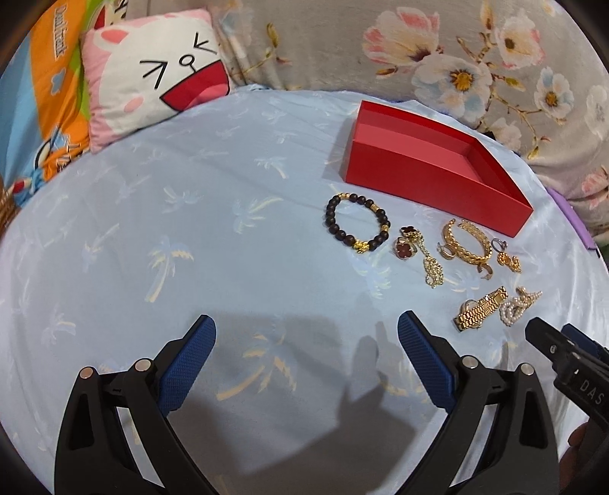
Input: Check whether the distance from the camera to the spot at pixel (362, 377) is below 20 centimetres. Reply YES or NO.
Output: YES
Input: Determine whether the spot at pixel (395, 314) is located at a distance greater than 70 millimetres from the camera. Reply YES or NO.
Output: YES
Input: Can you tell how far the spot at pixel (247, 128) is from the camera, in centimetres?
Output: It's roughly 33.0 centimetres from the lens.
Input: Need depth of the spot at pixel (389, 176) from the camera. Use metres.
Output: Looks like 0.219 metres.
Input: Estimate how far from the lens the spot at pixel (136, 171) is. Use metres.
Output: Depth: 0.232 metres.
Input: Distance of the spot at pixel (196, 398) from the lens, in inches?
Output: The spot at pixel (196, 398) sits about 3.7 inches away.
